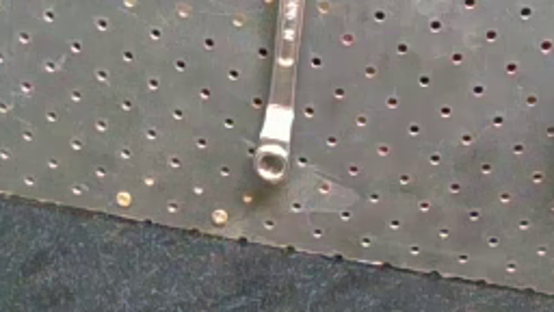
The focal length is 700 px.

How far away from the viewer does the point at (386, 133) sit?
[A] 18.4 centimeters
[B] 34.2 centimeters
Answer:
B
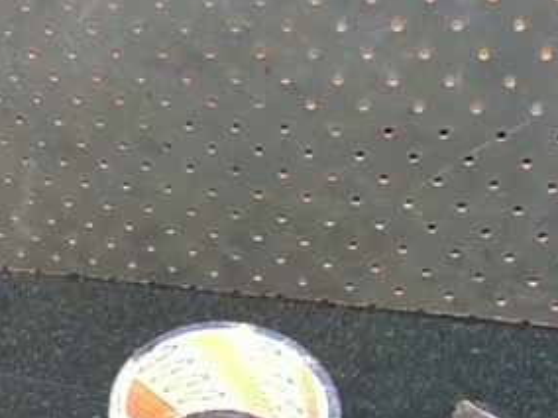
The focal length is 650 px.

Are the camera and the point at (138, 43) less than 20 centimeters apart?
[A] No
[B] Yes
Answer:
A
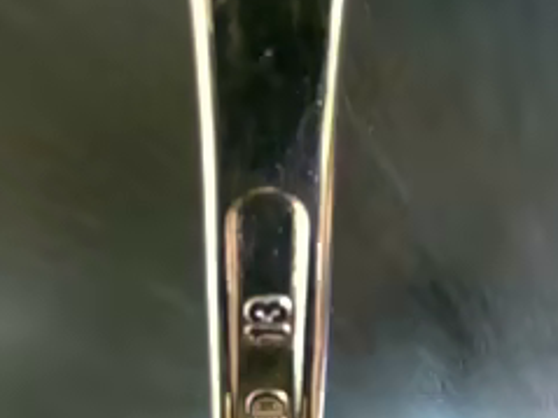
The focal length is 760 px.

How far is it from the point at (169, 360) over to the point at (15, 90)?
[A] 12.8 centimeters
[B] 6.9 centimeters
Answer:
A
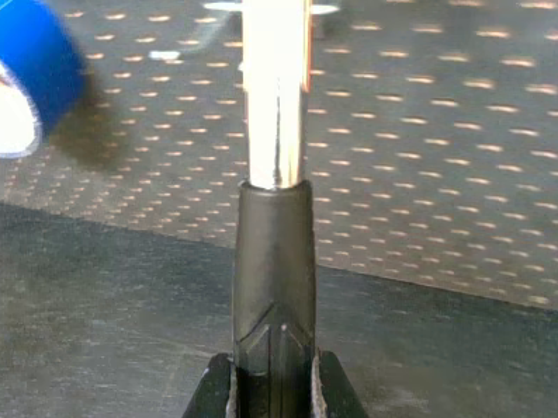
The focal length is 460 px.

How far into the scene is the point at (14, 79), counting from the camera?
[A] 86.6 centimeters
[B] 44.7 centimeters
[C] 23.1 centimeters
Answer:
C
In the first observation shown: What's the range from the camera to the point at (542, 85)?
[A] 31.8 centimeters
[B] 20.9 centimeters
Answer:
A
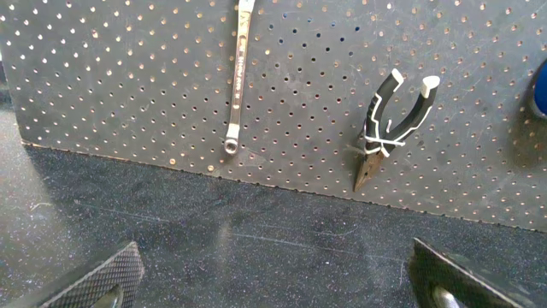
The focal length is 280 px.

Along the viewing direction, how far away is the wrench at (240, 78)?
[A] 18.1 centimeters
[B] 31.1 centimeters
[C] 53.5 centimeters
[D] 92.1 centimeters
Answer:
B
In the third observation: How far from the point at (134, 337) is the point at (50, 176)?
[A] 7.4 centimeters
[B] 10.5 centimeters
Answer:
A
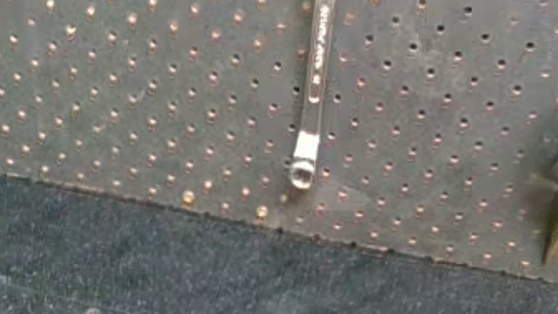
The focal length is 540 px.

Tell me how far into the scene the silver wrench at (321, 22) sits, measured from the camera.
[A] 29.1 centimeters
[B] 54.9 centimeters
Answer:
A
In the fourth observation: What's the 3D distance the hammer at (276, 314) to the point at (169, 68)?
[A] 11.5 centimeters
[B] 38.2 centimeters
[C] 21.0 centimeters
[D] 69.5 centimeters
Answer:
C
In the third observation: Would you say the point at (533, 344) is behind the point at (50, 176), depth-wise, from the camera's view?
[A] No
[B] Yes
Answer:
A
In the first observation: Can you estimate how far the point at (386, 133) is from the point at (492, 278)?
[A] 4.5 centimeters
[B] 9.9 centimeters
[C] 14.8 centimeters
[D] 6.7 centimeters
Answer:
B
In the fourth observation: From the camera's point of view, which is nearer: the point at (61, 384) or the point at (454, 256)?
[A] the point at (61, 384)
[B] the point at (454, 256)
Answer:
B
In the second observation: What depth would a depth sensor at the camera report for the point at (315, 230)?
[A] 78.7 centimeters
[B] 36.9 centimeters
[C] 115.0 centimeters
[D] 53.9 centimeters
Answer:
B
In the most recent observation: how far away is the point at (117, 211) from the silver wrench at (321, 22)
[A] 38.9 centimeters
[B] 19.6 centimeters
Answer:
B
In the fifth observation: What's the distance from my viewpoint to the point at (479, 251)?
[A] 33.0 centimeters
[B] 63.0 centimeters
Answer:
A
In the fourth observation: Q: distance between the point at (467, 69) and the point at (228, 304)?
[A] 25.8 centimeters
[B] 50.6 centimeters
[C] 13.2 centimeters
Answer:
A
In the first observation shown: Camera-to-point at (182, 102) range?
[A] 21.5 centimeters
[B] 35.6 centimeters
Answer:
B
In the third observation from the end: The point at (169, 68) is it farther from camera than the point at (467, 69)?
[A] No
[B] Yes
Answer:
B
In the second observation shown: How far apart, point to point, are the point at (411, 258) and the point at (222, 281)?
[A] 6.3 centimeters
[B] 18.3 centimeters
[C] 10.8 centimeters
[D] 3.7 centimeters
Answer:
C
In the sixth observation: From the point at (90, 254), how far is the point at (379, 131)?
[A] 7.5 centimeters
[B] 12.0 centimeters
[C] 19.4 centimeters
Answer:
C
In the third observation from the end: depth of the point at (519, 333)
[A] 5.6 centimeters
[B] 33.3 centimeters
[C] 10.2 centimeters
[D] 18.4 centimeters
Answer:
B
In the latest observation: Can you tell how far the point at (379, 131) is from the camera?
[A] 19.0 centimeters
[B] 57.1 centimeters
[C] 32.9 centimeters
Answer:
C
